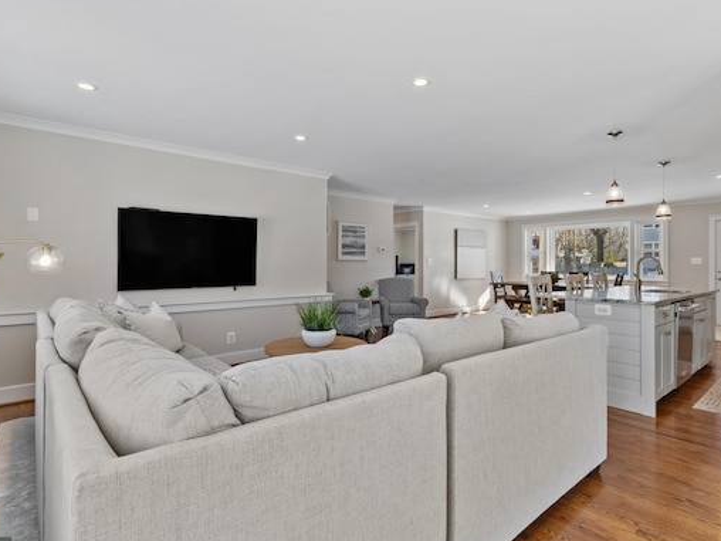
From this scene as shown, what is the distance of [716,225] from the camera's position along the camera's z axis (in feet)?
24.0

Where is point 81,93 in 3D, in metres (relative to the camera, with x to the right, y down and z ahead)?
(-1.89, -1.21, 2.89)

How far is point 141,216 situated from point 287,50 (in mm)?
2436

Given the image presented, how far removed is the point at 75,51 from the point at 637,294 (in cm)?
436

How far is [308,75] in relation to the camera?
260cm

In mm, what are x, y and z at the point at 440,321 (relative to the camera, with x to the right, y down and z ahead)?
(324, 206, 1700)

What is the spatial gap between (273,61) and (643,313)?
10.1ft

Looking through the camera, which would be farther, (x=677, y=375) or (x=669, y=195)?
(x=669, y=195)

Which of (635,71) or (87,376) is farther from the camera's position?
(635,71)

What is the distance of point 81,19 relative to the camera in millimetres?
2035

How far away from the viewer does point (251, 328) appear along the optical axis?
4.73 metres

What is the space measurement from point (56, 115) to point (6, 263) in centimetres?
124

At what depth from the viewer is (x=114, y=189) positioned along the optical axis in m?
3.85

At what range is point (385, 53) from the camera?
231 cm

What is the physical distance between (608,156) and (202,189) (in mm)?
4240

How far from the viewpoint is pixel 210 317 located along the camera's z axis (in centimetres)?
444

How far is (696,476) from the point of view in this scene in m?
2.26

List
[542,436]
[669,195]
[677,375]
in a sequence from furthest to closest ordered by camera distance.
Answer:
[669,195]
[677,375]
[542,436]

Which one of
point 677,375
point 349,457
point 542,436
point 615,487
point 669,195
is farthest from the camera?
point 669,195

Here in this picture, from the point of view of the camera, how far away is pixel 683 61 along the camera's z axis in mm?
2349

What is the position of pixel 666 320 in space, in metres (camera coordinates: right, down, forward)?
(2.42, 0.39, 3.30)

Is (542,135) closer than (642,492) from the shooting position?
No

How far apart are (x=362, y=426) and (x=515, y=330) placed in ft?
3.41
